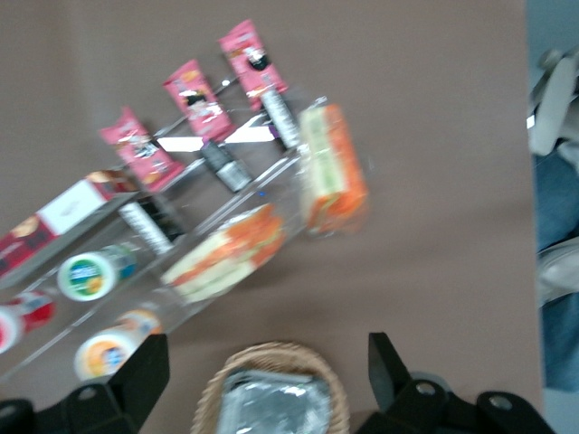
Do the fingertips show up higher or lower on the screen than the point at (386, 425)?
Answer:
Higher
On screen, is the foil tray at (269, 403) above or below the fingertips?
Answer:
Below
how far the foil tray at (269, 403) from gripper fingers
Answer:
441 millimeters
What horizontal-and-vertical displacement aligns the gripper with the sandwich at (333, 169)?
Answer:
Right by 48 millimeters, then up by 76 millimeters
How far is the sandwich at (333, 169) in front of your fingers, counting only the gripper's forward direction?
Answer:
199 millimeters
